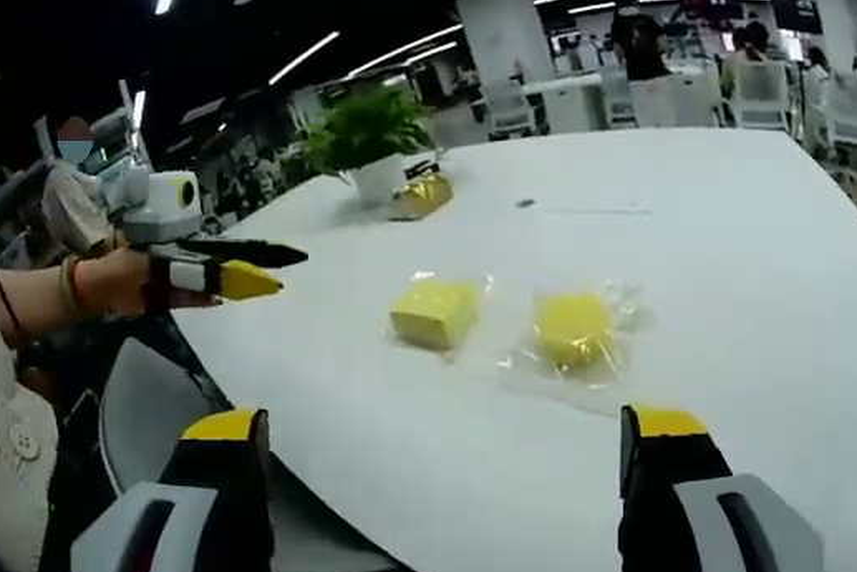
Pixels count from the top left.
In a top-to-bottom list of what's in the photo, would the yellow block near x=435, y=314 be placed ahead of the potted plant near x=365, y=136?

no

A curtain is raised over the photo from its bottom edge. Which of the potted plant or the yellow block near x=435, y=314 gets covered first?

the yellow block

